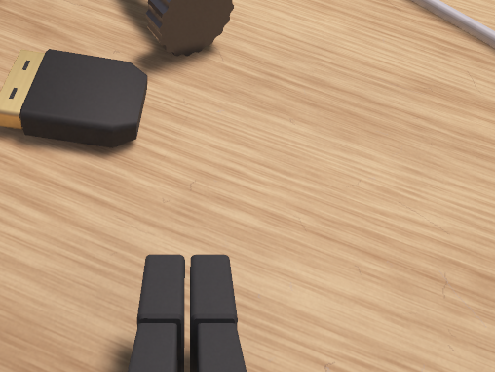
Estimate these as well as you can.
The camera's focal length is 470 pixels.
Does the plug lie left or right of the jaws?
left
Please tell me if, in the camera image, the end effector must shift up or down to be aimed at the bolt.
up
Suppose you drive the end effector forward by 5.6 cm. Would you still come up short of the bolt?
yep
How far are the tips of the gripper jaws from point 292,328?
roughly 3.2 cm
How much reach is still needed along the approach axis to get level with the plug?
roughly 5.3 cm
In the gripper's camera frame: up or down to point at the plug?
up
